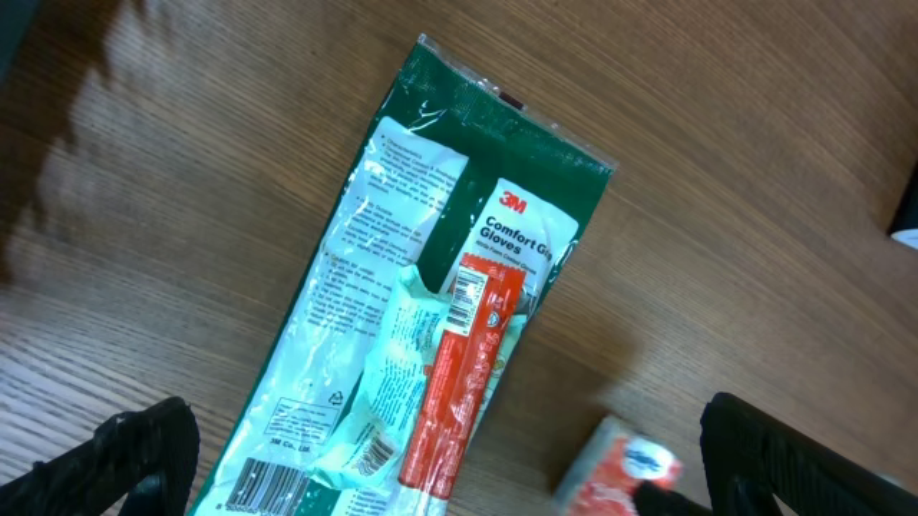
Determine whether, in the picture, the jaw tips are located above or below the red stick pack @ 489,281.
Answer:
below
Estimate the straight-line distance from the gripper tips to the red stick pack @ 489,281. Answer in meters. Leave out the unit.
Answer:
0.14
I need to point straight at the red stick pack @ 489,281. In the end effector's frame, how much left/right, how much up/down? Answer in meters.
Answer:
right 0.02; down 0.04
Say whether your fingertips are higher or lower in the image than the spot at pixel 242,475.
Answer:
higher
